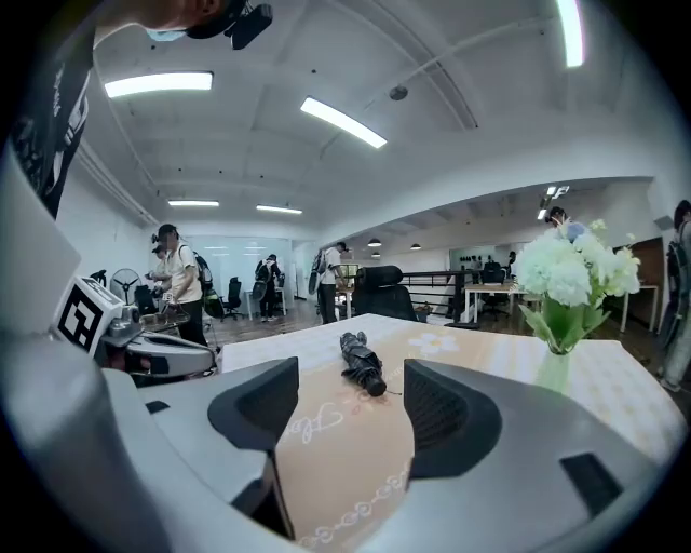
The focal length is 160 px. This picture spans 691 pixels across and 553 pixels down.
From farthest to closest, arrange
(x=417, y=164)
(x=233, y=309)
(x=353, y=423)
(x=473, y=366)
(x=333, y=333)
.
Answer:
(x=233, y=309)
(x=417, y=164)
(x=333, y=333)
(x=473, y=366)
(x=353, y=423)

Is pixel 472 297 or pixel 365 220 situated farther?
pixel 365 220

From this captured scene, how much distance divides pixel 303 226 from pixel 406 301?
555.6 centimetres

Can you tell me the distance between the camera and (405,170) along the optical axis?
10.425 ft

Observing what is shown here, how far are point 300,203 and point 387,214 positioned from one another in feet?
11.550

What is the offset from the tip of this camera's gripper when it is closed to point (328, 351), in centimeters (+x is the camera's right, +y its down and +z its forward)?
(-7.3, 20.5, 47.4)

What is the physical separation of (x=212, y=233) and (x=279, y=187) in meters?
2.538

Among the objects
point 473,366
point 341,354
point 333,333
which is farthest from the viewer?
point 333,333

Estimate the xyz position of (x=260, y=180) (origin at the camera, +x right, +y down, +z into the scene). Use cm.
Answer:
(-263.1, -300.5, 398.2)

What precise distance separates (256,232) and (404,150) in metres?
4.941

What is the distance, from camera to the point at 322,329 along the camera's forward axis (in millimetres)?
810

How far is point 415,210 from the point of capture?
10.534 ft

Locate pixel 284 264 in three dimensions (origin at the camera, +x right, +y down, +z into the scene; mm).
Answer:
(-2375, -678, 5628)

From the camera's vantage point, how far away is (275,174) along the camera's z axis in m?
3.888

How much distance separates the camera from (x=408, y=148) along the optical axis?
2.891 meters

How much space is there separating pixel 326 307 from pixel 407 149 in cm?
393.2

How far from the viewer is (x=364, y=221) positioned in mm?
4414

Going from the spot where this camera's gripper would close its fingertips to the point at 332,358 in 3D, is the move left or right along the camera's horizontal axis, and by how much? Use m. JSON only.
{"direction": "left", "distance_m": 0.055}

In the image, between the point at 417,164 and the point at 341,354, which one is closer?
the point at 341,354

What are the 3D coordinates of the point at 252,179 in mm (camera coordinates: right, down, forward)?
(-2841, -2991, 3839)

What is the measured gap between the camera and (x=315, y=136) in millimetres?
2851

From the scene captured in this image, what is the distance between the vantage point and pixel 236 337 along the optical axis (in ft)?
9.050

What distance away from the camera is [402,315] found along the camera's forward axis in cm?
124.6

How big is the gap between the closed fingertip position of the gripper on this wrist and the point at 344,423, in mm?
270

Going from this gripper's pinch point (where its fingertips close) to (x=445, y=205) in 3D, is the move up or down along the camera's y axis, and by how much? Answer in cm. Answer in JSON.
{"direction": "up", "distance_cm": 155.8}

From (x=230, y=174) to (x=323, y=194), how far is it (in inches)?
118.98

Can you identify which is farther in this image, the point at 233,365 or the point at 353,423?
the point at 233,365
